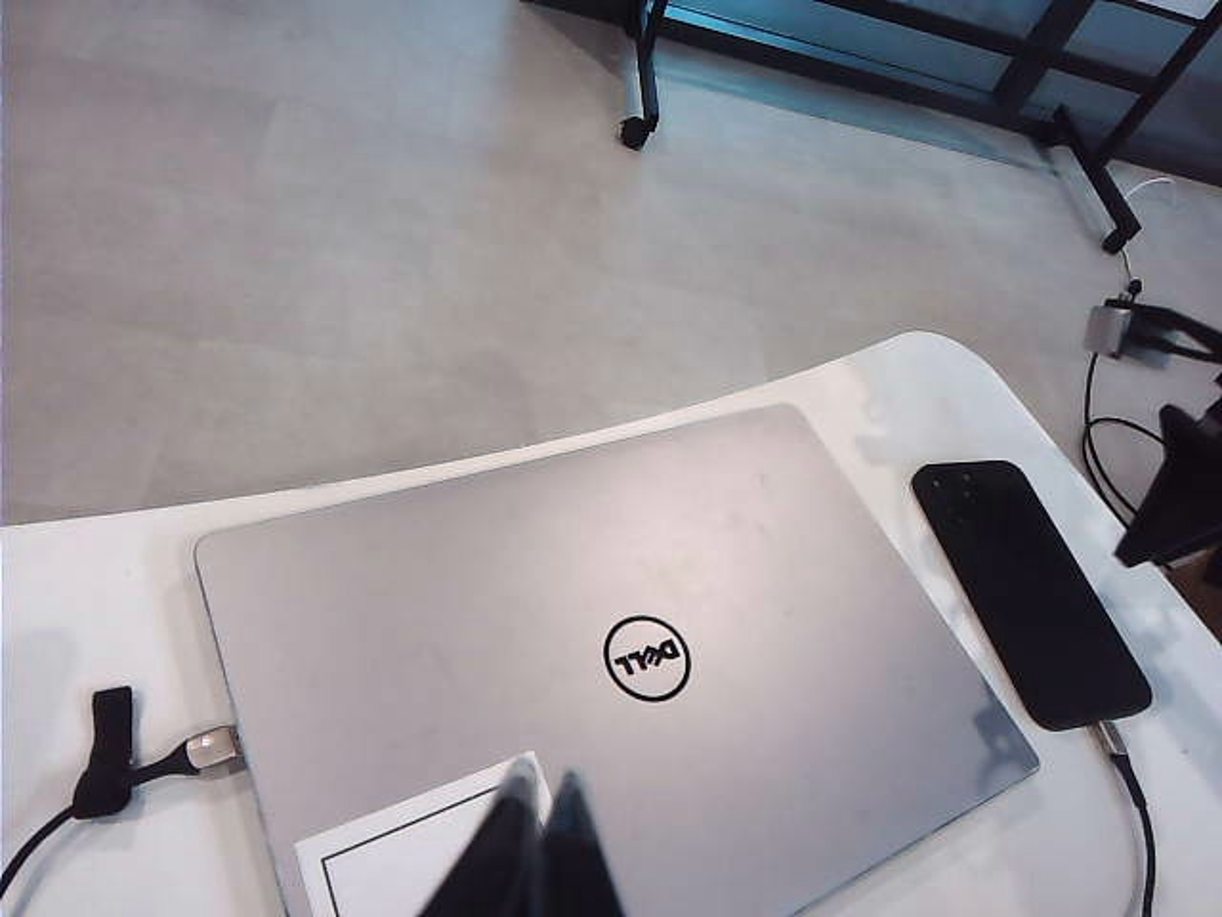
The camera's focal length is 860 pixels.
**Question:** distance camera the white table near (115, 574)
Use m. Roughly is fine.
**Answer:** 0.36

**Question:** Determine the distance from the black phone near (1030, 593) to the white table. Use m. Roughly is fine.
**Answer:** 0.45

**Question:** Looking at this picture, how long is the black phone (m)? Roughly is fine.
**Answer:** 0.16

